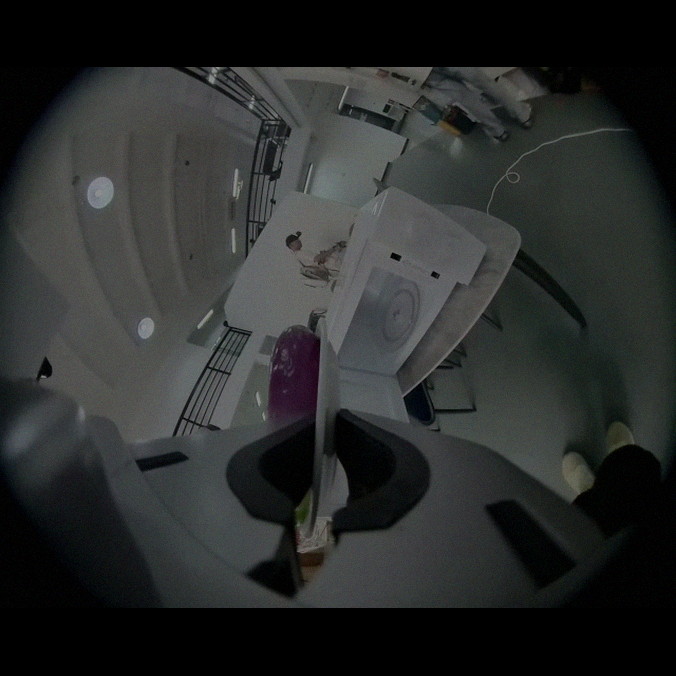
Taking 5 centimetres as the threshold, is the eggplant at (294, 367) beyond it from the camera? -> yes
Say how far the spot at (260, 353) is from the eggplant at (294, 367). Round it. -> 427 centimetres
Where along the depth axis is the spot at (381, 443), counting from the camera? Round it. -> 6 centimetres
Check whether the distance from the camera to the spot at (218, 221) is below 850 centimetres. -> yes
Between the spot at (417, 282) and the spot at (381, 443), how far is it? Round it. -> 34 centimetres
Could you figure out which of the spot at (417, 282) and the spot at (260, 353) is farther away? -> the spot at (260, 353)
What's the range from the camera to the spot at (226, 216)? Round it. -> 374 centimetres
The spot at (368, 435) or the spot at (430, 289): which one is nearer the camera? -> the spot at (368, 435)
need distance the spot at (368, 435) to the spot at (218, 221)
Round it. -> 624 centimetres
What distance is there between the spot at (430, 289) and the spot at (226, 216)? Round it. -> 622 centimetres
